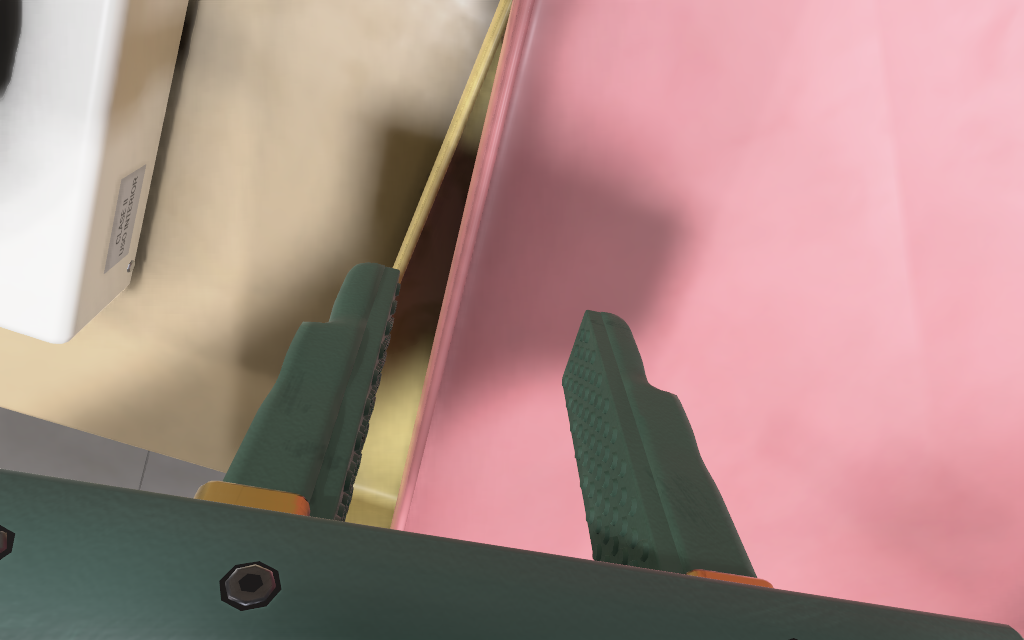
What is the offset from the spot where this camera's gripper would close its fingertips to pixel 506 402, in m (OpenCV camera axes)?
(0.004, 0.032, 0.119)

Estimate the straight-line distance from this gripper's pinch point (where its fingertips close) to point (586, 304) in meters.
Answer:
0.105

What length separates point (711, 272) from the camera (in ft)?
0.811

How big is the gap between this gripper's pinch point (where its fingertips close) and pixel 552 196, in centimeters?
9.2

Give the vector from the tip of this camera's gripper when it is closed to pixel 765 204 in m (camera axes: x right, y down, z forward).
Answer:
(0.095, -0.042, 0.083)

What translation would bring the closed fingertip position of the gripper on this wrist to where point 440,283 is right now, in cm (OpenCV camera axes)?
(-2.6, -1.8, 14.8)

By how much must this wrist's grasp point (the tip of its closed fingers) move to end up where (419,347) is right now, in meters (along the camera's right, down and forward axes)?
(-0.037, 0.011, 0.163)

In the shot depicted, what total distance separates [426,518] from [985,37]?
273mm

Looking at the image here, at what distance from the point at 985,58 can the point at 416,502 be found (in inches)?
10.46

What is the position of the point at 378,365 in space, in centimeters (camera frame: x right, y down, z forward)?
(-2.4, 0.8, 12.1)

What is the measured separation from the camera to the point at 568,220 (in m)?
0.236

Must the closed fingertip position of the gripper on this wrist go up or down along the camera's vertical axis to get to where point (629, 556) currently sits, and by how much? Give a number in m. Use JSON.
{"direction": "down", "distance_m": 0.033}

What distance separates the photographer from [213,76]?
0.848ft

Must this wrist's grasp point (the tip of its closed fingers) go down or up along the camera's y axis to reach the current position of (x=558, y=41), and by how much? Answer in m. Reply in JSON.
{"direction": "up", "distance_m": 0.087}

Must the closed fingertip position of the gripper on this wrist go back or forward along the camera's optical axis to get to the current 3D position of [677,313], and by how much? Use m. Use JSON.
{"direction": "forward", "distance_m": 0.102}

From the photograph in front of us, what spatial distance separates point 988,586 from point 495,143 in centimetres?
34.1

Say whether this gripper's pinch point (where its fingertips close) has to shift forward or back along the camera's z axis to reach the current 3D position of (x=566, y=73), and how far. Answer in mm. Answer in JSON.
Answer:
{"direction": "forward", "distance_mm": 59}

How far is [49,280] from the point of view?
0.232 meters

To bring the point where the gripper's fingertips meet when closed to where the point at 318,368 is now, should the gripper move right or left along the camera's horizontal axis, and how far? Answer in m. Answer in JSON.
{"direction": "left", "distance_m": 0.024}

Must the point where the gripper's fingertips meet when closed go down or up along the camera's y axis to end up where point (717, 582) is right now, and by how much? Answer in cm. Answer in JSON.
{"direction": "down", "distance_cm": 2.5}
